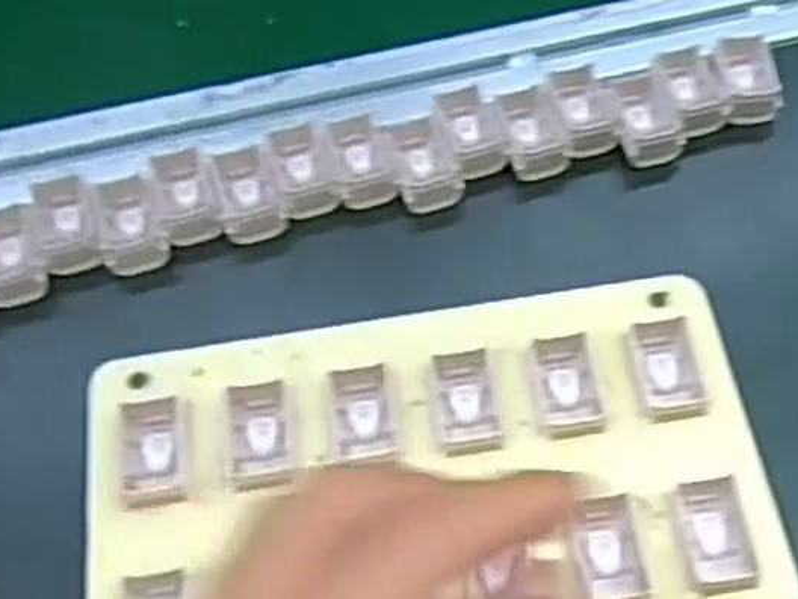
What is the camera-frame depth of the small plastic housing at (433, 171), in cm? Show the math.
Edge pixels: (411, 120), (440, 210)
Real size parallel to the image plane ≈ 3.5 cm
Size in pixels = √((440 - 411)² + (210 - 120)²) = 95 px
Focal length ≈ 1130 px
Distance from the camera = focal length · real size / size in pixels = 1130 · 3.5 / 95 = 41.6 cm
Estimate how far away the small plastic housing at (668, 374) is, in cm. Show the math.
Edge pixels: (657, 320), (679, 417)
Real size parallel to the image plane ≈ 3.2 cm
Size in pixels = √((679 - 657)² + (417 - 320)²) = 99 px
Distance from the camera = focal length · real size / size in pixels = 1130 · 3.2 / 99 = 36.5 cm
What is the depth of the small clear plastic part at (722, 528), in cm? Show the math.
Edge pixels: (700, 481), (728, 591)
Real size parallel to the image plane ≈ 3.3 cm
Size in pixels = √((728 - 700)² + (591 - 481)²) = 114 px
Distance from the camera = focal length · real size / size in pixels = 1130 · 3.3 / 114 = 32.7 cm
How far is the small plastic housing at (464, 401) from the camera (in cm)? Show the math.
Edge pixels: (458, 353), (473, 453)
Real size parallel to the image plane ≈ 3.1 cm
Size in pixels = √((473 - 458)² + (453 - 353)²) = 101 px
Distance from the camera = focal length · real size / size in pixels = 1130 · 3.1 / 101 = 34.7 cm
